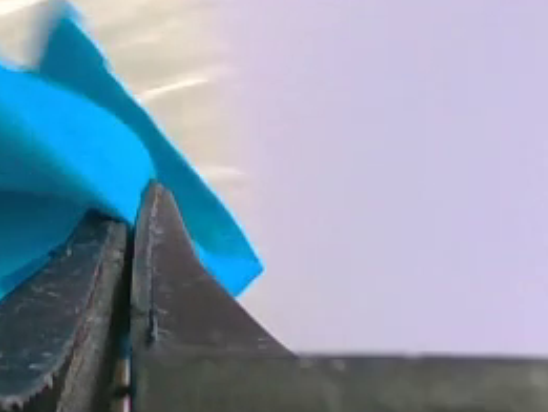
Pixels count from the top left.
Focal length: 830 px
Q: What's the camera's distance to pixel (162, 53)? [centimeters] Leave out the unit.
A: 62.6
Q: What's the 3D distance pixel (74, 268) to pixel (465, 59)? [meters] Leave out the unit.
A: 0.514
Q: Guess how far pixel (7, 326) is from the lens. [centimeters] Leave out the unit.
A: 8.4
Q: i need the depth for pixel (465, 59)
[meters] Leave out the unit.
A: 0.579
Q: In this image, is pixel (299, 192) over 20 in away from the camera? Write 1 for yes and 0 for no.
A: 1
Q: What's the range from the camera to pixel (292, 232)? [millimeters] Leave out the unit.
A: 706
